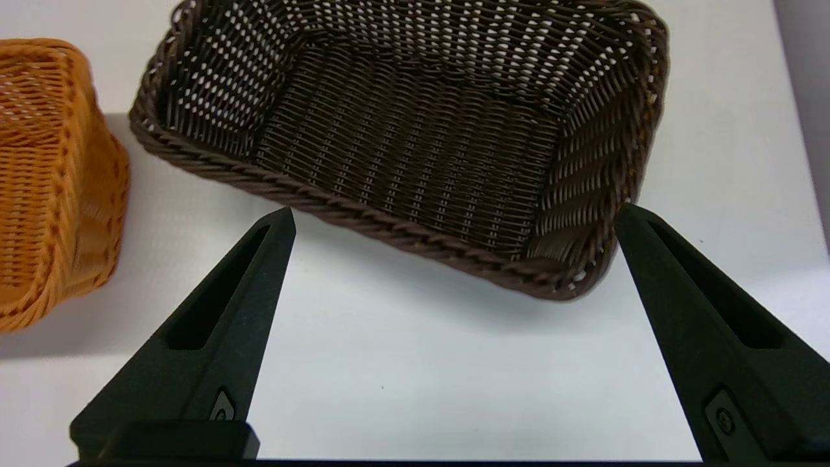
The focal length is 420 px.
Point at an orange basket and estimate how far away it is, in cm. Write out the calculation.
Location: (65, 166)
Edge pixels: (64, 42), (64, 299)
Span in pixels = 299 − 42 = 257 px
Real span ≈ 17.5 cm
Depth = focal length × real span / span in pixels = 420 × 17.5 / 257 = 28.6 cm
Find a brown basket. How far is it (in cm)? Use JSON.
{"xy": [442, 122], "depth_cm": 34.8}
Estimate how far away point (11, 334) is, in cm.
32.8
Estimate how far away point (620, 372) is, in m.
0.306
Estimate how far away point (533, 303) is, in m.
0.319
